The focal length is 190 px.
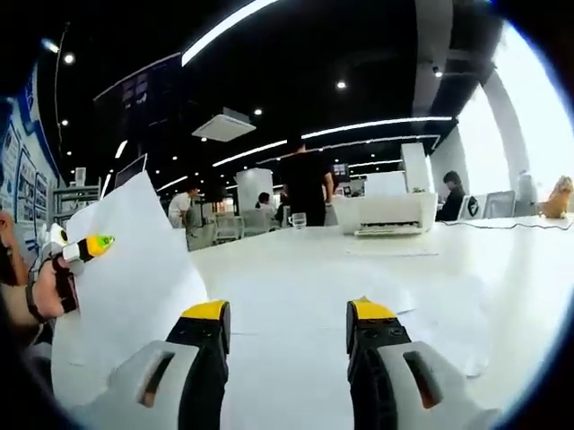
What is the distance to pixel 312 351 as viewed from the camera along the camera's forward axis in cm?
13.1

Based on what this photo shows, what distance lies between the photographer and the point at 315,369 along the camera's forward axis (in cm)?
10.8

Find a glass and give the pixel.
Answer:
(299, 219)

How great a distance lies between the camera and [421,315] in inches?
5.65

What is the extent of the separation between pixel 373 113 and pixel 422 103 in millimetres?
1164

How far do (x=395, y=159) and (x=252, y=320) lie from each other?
6.14m

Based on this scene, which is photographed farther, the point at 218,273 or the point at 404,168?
the point at 404,168

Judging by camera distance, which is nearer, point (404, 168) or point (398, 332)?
point (398, 332)

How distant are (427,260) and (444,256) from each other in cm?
4.9

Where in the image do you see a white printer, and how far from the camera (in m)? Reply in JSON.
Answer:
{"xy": [390, 213], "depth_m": 0.646}

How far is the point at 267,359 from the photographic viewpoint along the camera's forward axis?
0.404 ft

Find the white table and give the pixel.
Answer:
(529,259)

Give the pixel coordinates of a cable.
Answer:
(499, 226)

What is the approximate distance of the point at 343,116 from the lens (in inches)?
138.22

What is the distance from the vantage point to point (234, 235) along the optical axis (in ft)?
11.13

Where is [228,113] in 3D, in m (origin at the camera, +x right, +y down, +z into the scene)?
(-0.977, -1.733, 2.679)

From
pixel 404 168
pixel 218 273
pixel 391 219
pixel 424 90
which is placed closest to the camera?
pixel 218 273

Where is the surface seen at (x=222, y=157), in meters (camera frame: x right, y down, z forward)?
(-1.815, -1.712, 4.925)

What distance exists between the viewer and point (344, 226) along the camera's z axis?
2.421 ft

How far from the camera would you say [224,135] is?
331.3cm

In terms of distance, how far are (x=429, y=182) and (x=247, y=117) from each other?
5.05m
